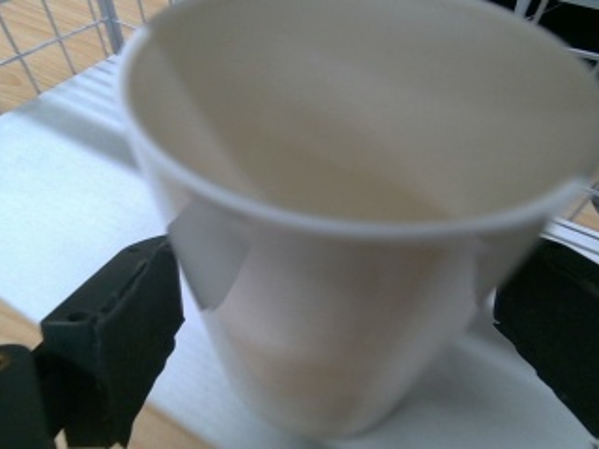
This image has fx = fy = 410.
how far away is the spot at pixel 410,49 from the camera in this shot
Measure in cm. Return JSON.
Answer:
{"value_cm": 9.0}
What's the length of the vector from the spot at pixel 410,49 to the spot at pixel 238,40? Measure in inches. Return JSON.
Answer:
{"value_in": 1.5}
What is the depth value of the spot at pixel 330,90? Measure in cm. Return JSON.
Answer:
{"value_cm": 9.9}
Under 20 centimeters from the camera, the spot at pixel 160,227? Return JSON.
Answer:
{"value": true}
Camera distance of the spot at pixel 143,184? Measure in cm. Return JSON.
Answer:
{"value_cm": 18.5}
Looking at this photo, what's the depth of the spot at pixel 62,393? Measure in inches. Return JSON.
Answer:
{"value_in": 2.4}
